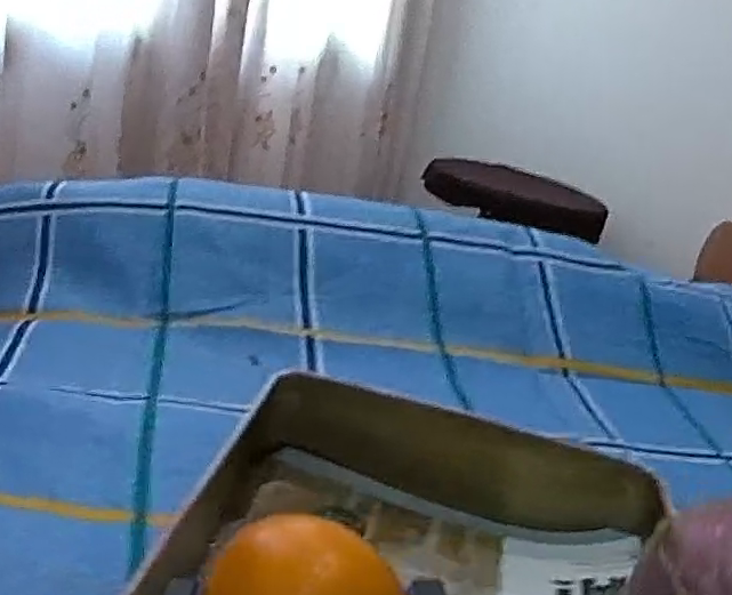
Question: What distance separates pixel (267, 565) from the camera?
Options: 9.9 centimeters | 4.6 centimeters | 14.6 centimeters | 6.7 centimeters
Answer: 9.9 centimeters

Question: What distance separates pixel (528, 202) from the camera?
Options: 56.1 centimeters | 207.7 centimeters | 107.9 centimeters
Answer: 207.7 centimeters

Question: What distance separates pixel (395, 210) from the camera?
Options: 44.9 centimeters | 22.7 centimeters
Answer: 44.9 centimeters

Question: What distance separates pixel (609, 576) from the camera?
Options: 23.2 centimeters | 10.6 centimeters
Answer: 23.2 centimeters

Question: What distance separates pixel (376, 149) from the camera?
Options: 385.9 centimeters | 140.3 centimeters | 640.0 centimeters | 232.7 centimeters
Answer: 232.7 centimeters

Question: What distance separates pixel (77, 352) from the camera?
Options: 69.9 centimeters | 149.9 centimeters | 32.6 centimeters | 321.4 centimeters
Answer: 32.6 centimeters

